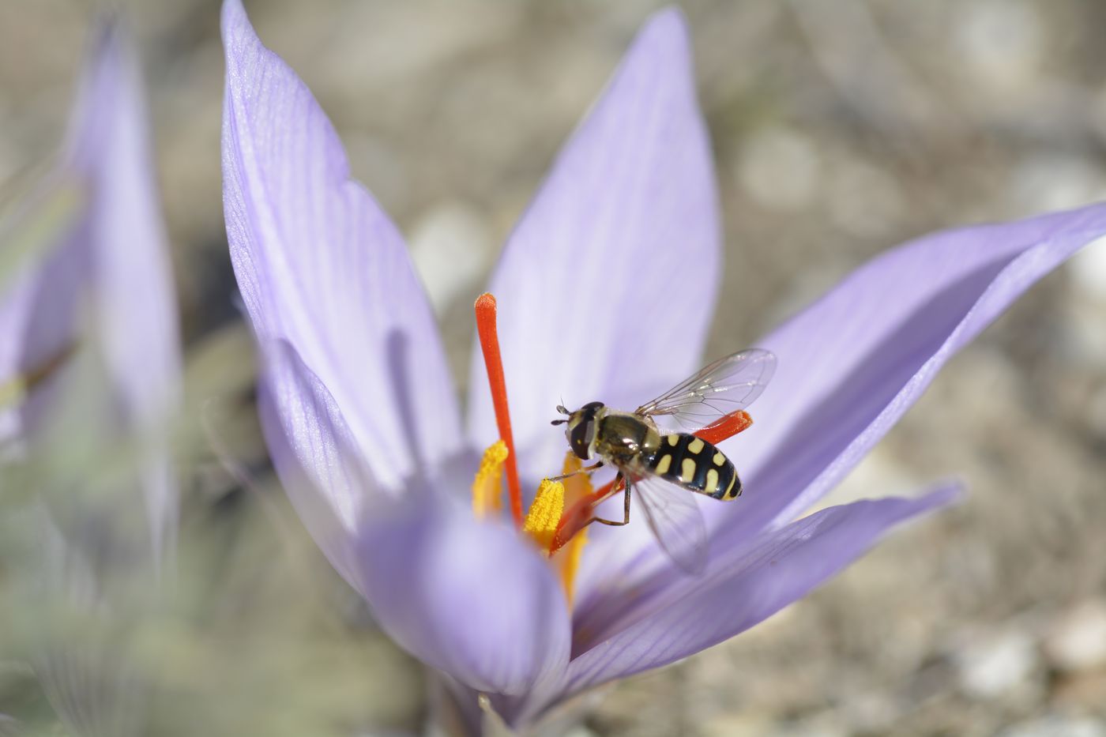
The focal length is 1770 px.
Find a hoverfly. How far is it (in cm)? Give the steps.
Position in the image: (672, 449)
Edges: (617, 524), (750, 348)
Apparent size = sqrt((750 - 617)**2 + (524 - 348)**2) = 221 px
True size ~ 1.1 cm
Distance from the camera = focal length * true size / apparent size = 1770 * 1.1 / 221 = 8.8 cm
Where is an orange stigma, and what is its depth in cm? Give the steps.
Position in the image: (498, 396)
Edges: (483, 295), (520, 527)
Apparent size = sqrt((520 - 483)**2 + (527 - 295)**2) = 235 px
True size ~ 1.2 cm
Distance from the camera = focal length * true size / apparent size = 1770 * 1.2 / 235 = 9.0 cm
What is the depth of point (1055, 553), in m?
0.118
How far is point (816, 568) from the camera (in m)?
0.075
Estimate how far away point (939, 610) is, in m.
0.116
